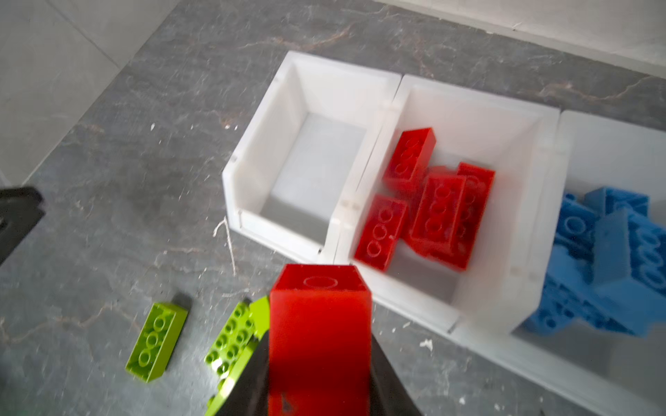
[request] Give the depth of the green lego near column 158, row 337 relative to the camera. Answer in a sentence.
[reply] I'd say 9.7 inches.
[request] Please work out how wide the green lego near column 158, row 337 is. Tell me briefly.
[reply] Roughly 1.5 inches.
